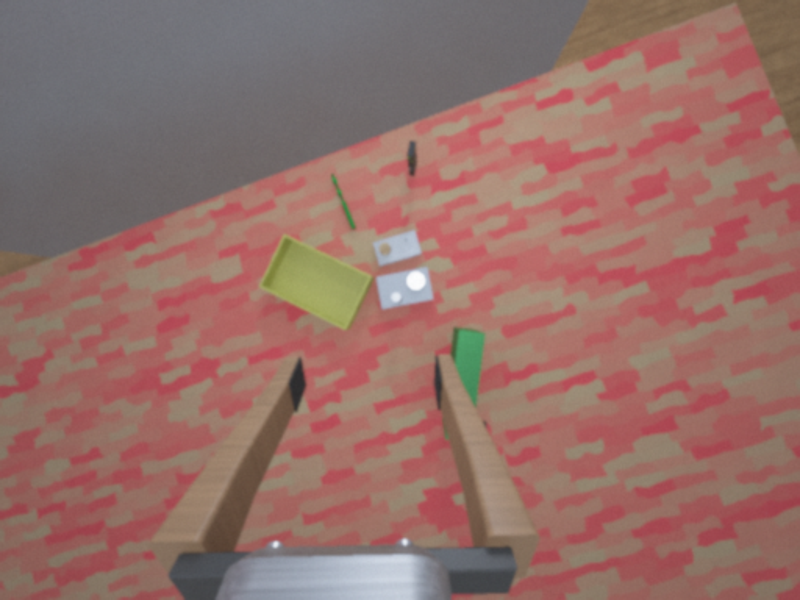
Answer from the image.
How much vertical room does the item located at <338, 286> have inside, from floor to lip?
0.028 m
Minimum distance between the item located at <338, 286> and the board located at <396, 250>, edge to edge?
0.023 m
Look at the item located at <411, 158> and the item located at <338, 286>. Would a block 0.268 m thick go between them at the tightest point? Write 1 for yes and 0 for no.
0
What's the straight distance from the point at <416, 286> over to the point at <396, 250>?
0.072 m
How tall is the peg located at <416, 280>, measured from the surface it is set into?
0.007 m
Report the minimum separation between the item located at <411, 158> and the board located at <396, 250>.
0.097 m
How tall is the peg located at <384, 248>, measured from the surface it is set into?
0.011 m
